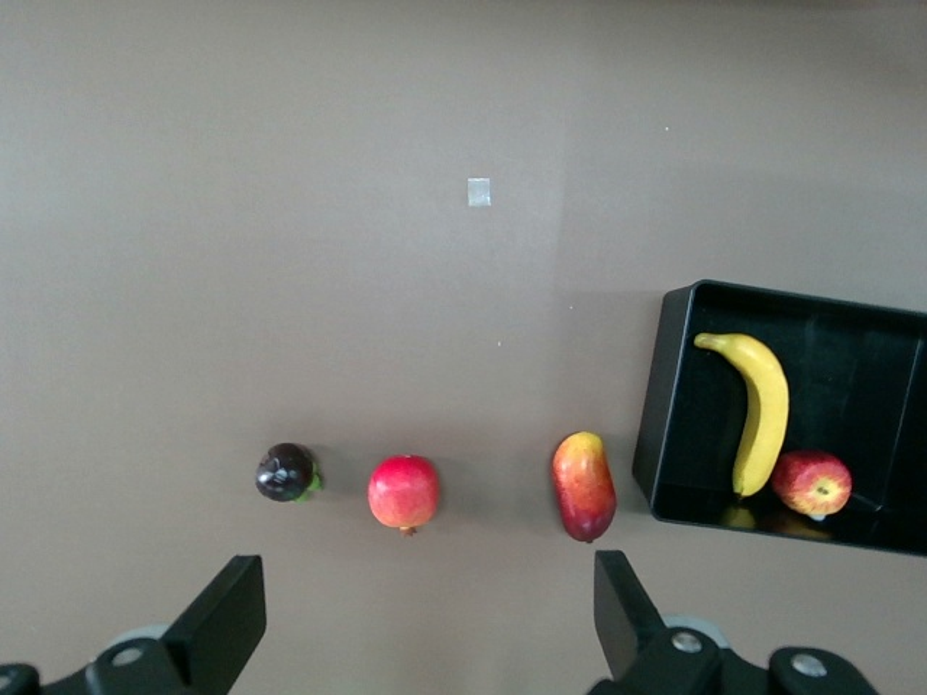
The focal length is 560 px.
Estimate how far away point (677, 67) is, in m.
0.60
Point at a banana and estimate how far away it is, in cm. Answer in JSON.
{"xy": [751, 358], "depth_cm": 60.1}
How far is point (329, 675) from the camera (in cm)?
67.4
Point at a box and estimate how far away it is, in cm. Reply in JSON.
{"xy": [850, 358], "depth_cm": 63.6}
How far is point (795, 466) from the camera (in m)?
0.60
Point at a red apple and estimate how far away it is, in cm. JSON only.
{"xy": [813, 481], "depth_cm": 58.8}
